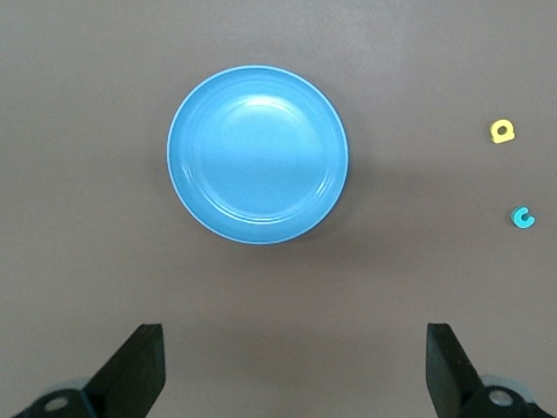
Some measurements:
Operator: 0.3 m: is the blue plate wider than that? Return a boolean.
Robot: False
Operator: The blue plate is how far from the camera? I need it in meters.
Robot: It's about 0.504 m away.
